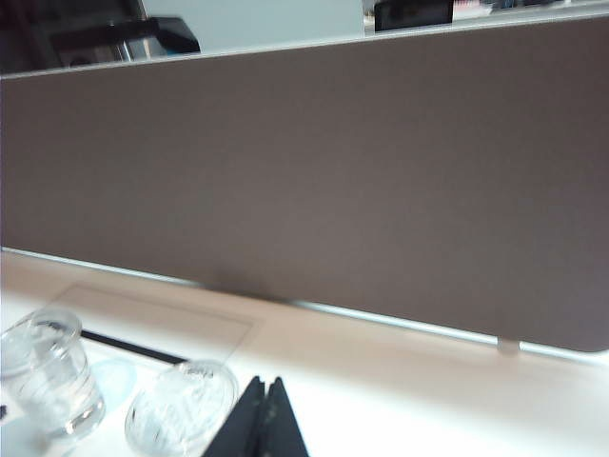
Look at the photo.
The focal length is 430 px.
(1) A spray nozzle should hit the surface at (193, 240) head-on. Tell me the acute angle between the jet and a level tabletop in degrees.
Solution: 1°
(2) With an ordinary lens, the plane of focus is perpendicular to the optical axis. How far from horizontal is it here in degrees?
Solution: 60°
